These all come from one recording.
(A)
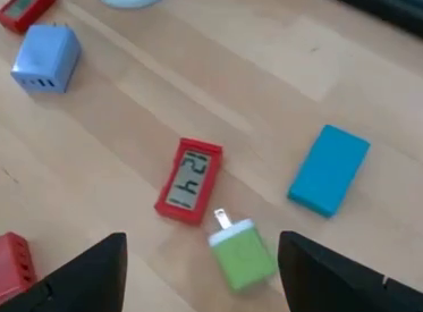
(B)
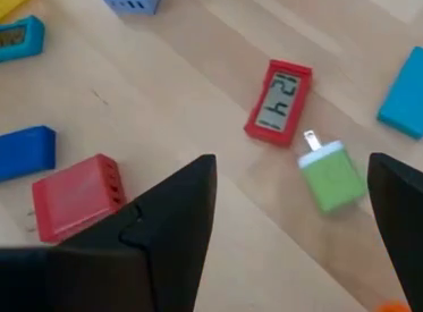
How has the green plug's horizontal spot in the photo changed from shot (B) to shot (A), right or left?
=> left
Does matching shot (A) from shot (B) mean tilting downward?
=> no
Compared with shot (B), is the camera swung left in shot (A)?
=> no
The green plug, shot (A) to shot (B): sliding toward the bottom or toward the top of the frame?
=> toward the top
